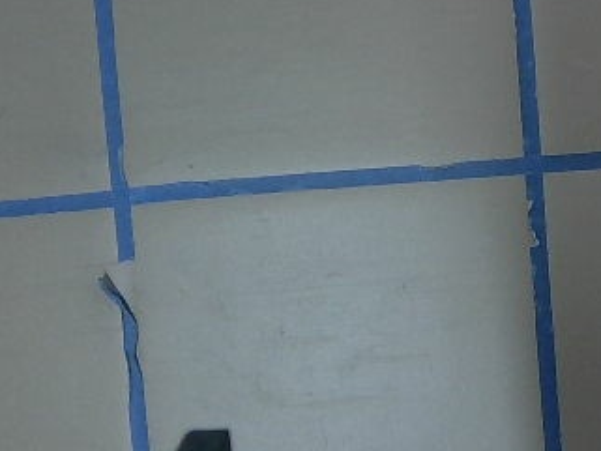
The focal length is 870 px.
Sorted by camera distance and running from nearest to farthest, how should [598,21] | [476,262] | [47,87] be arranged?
[598,21] < [476,262] < [47,87]

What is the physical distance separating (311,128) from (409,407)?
0.17 m

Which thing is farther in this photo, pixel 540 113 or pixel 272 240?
pixel 272 240

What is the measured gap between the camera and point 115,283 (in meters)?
0.54

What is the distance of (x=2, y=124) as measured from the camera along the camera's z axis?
1.755 ft

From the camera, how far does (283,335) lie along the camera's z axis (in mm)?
520

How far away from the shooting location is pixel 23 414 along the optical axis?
21.92 inches

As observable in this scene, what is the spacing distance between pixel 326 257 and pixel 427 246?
5.9 centimetres

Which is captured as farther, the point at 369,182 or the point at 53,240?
the point at 53,240

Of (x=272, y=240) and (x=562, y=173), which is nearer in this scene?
(x=562, y=173)

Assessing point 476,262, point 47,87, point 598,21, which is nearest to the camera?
point 598,21

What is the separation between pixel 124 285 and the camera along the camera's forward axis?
0.53 m

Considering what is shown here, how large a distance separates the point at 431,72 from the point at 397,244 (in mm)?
101

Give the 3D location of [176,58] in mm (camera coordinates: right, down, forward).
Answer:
(-71, -97, 510)

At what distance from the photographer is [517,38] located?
0.47m

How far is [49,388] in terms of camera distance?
55.1 centimetres

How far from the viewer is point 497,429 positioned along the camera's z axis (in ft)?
1.65

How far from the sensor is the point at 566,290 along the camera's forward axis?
485mm

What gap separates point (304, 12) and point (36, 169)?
0.601 feet

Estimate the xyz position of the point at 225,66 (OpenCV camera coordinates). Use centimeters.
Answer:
(-4.3, -9.2, 50.5)

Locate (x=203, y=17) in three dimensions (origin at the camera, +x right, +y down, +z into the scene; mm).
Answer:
(-56, -120, 503)

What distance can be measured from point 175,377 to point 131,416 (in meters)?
0.04

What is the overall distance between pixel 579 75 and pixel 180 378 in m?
0.29
